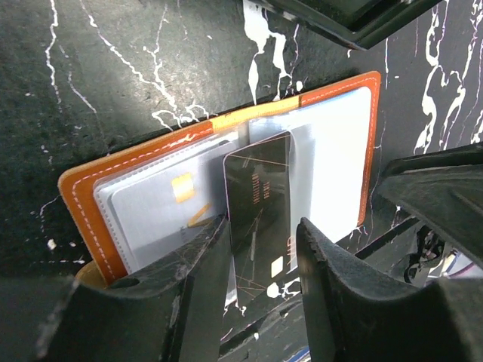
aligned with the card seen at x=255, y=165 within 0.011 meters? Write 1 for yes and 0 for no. 0
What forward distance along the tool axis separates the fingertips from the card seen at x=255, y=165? Looks like 0.013 meters.
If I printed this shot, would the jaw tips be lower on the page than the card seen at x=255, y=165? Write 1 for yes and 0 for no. 1.
